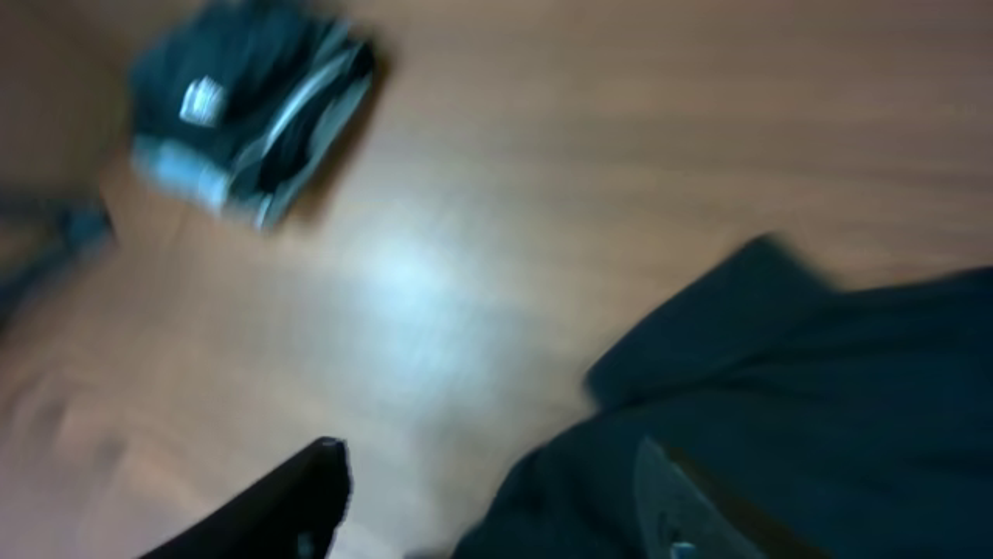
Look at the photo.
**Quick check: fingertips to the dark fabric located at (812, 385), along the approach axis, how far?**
8.2 inches

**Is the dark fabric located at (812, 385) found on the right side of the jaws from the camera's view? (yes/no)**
Yes

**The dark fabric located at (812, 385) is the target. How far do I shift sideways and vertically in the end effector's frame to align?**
Right 8.5 inches, down 5.4 inches

